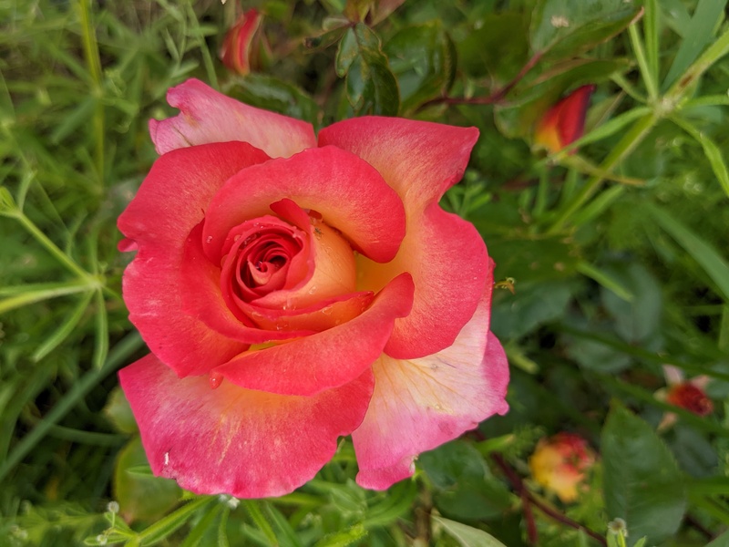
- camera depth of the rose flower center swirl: 167 millimetres
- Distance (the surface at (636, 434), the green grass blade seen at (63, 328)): 174 millimetres
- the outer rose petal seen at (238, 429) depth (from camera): 176 millimetres
